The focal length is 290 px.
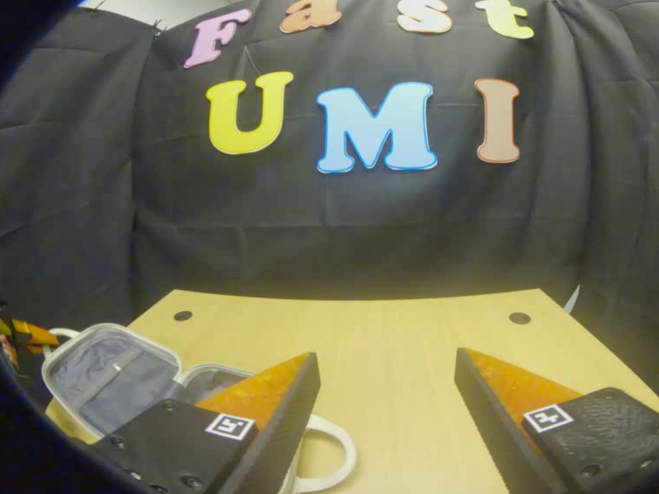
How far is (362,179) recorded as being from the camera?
2.487ft

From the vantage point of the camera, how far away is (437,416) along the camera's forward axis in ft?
1.089

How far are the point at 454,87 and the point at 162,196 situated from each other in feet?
3.545

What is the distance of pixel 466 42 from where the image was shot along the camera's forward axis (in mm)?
557

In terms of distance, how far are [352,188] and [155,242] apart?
818mm

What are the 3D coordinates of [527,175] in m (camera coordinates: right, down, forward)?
(0.584, -0.244, 0.648)

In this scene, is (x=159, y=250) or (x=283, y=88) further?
(x=159, y=250)

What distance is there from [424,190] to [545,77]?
2.057ft

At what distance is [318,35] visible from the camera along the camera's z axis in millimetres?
651

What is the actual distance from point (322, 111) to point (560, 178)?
76.8 centimetres

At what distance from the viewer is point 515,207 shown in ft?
2.250

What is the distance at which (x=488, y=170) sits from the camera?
2.208 ft

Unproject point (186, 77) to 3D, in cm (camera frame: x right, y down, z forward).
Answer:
(-60.9, -71.7, 77.4)

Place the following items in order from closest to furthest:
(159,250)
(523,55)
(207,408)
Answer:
1. (207,408)
2. (523,55)
3. (159,250)

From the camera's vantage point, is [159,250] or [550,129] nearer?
[550,129]

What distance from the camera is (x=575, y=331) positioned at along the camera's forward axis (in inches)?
16.53

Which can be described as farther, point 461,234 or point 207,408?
point 461,234

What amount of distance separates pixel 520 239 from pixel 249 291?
91.9 centimetres

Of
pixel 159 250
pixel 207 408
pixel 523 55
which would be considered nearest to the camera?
pixel 207 408

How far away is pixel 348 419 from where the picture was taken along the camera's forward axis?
35.6 cm

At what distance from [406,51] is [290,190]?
1.989 ft

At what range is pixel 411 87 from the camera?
64.9 cm

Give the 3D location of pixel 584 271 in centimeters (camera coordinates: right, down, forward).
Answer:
(81.1, 10.5, 61.1)
